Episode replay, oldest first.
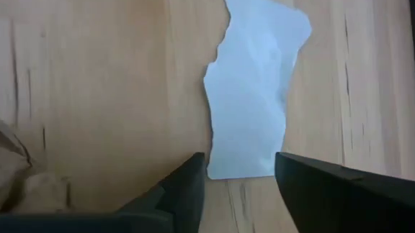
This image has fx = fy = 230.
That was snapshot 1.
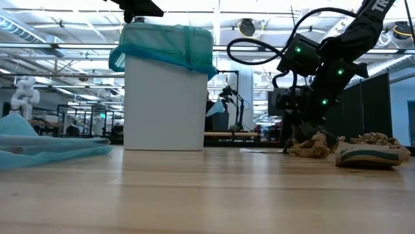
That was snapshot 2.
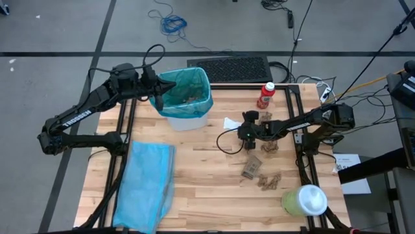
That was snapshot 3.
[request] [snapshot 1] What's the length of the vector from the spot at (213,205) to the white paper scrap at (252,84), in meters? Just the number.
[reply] 0.066
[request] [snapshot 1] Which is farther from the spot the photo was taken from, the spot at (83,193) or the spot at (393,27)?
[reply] spot at (393,27)
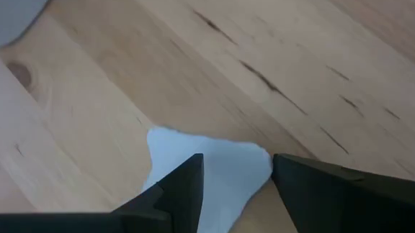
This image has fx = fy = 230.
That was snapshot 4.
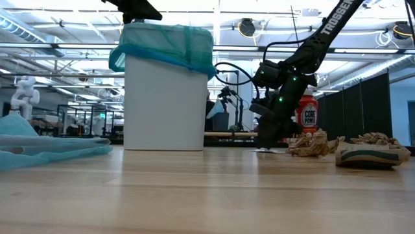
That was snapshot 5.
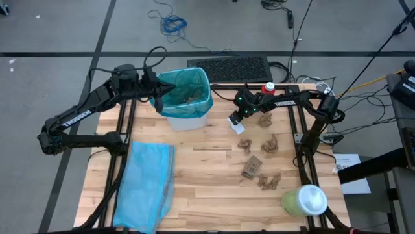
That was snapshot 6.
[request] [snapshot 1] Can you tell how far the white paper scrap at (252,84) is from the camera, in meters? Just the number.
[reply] 0.127
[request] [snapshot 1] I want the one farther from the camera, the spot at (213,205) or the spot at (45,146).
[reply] spot at (213,205)
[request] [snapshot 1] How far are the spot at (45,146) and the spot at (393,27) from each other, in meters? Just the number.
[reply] 0.287
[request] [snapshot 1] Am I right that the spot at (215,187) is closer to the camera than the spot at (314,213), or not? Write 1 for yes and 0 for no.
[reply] 0
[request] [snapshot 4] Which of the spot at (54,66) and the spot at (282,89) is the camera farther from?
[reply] spot at (54,66)
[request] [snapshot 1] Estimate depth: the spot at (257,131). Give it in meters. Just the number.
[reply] 0.126
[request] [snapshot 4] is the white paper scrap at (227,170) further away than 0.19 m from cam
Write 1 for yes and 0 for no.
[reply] 0
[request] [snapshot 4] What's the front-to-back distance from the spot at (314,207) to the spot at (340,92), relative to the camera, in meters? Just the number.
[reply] 0.027
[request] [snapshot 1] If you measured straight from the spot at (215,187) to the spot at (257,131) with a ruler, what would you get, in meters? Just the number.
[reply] 0.038
